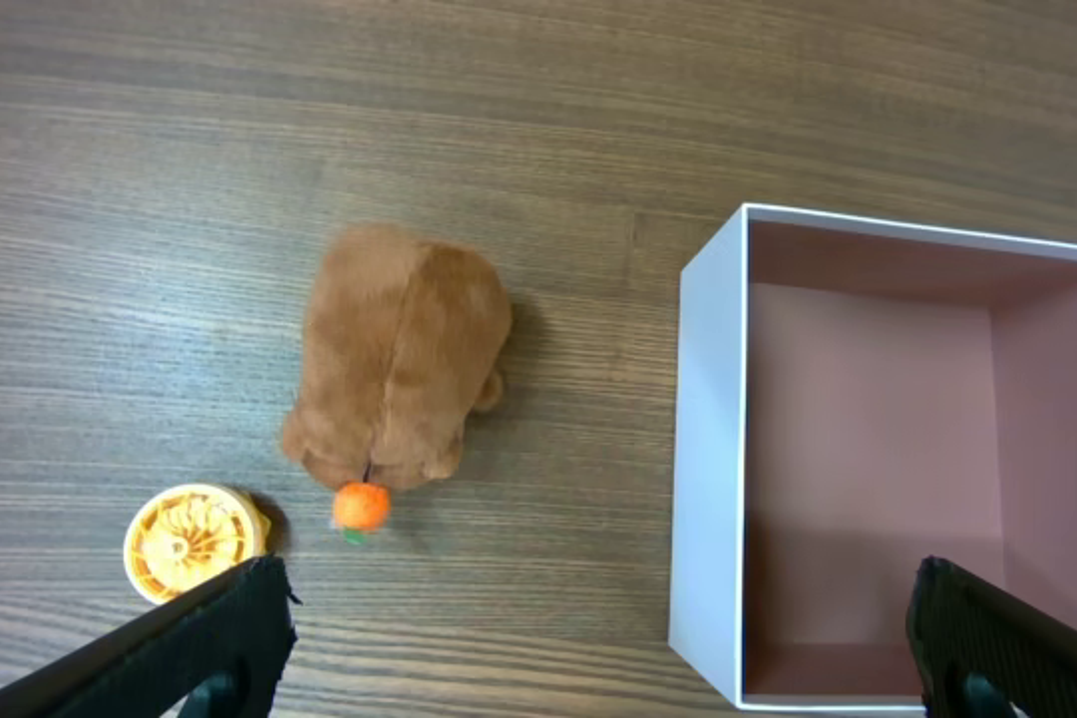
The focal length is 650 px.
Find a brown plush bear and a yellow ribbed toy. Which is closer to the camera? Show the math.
Brown plush bear: at (409, 312), depth ≈ 23.4 cm
Yellow ribbed toy: at (196, 529), depth ≈ 26.4 cm
Comparison: 23.4 < 26.4
Closer: brown plush bear
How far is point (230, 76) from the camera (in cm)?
33.0
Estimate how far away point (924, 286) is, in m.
0.344
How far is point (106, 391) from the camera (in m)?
0.293
